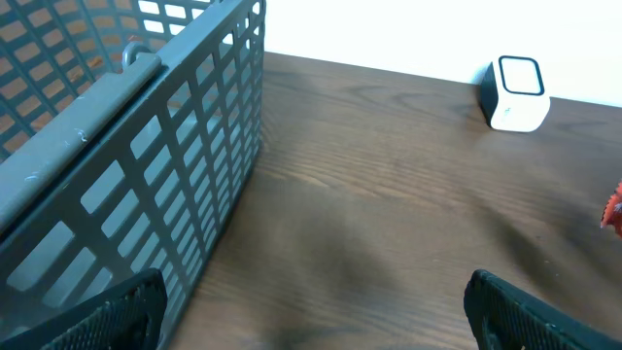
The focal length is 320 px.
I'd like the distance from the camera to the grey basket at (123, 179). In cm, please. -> 15.6
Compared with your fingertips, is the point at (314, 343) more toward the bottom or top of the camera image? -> bottom
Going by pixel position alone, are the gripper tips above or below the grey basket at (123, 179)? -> below
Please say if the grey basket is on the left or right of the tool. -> left
